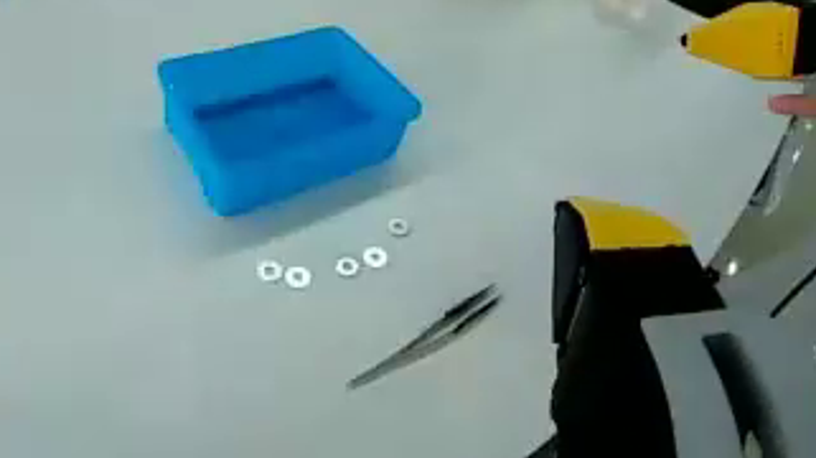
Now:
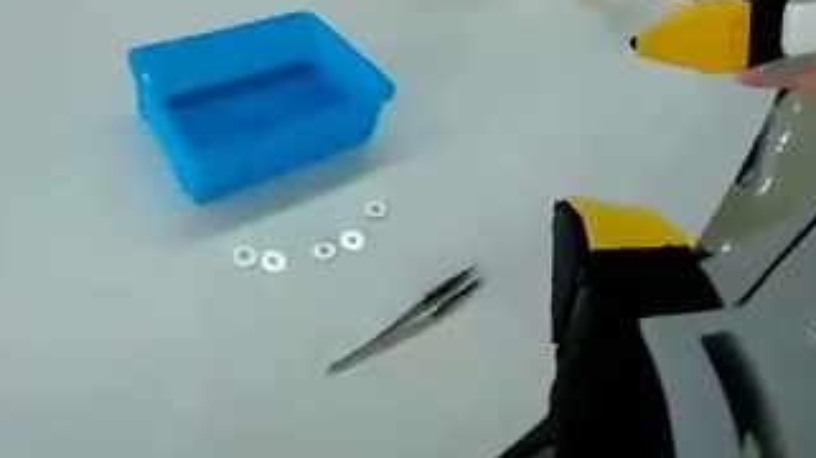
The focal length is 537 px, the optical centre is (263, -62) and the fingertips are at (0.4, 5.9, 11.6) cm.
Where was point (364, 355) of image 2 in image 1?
[384, 370]
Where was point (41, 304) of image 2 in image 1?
[67, 315]
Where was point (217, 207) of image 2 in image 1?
[242, 221]
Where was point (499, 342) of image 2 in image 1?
[516, 359]
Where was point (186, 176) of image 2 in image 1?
[212, 190]
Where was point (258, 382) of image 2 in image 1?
[282, 396]
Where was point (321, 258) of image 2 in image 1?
[344, 274]
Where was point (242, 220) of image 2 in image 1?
[268, 234]
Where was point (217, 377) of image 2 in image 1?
[242, 391]
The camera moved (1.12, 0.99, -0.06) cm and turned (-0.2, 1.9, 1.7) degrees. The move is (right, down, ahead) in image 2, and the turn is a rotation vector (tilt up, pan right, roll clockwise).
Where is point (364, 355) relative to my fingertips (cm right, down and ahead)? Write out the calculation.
Same point in image 1: (384, 370)
Lens distortion: too large to triangulate
Depth by eye ≈ 23.3 cm
Right of the camera ≈ 5.7 cm
Down from the camera ≈ 23.6 cm
From the fingertips = (right, down, depth) - fingertips = (5.7, 23.6, 23.3) - (0.4, 5.9, 11.6) = (5.3, 17.7, 11.7) cm
Between the fingers? no
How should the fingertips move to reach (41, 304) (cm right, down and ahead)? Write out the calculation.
Same point in image 1: (67, 315)
Lens distortion: too large to triangulate
Depth by eye ≈ 23.9 cm
Right of the camera ≈ -12.8 cm
Down from the camera ≈ 21.1 cm
From the fingertips = (right, down, depth) - fingertips = (-12.8, 21.1, 23.9) - (0.4, 5.9, 11.6) = (-13.2, 15.2, 12.3) cm
Between the fingers? no
